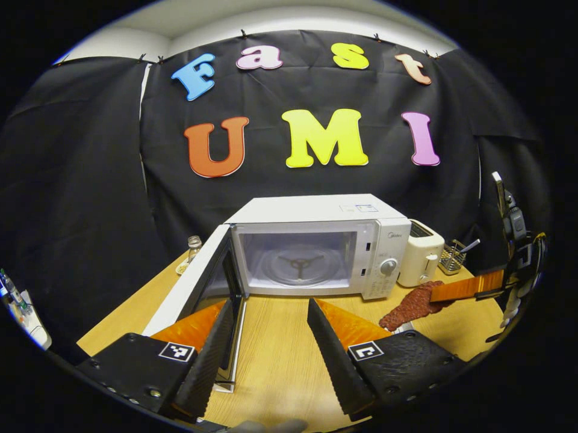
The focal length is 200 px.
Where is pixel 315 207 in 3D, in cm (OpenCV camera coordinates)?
(6.4, -2.4, 45.7)

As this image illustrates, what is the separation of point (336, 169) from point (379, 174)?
0.185m

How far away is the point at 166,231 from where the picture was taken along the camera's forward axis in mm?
788

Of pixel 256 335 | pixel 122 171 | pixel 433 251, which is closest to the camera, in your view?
pixel 256 335

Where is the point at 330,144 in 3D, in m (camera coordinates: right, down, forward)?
(0.170, -0.331, 0.714)

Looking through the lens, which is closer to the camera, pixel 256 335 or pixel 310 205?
pixel 256 335

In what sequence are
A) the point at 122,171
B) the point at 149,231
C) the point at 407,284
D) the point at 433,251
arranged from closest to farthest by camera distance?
1. the point at 433,251
2. the point at 407,284
3. the point at 122,171
4. the point at 149,231

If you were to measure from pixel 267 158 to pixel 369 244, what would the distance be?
21.55 inches

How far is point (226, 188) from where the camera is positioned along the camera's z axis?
0.751m

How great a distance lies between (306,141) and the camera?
28.13 inches

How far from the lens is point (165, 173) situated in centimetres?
71.6

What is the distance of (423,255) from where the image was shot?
15.12 inches

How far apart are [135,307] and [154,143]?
789mm

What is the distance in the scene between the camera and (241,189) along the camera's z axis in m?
0.755

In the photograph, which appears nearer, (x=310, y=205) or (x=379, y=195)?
(x=310, y=205)

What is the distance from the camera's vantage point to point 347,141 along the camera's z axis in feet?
2.321

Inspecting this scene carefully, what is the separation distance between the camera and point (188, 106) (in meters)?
0.653

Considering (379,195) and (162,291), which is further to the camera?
(379,195)

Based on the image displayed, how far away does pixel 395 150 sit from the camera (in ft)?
2.247

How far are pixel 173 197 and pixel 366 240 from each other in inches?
30.95

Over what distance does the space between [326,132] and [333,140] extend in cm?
4.7

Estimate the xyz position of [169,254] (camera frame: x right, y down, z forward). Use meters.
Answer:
(-0.598, 0.215, 0.817)

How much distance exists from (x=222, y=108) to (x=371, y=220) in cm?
76.1
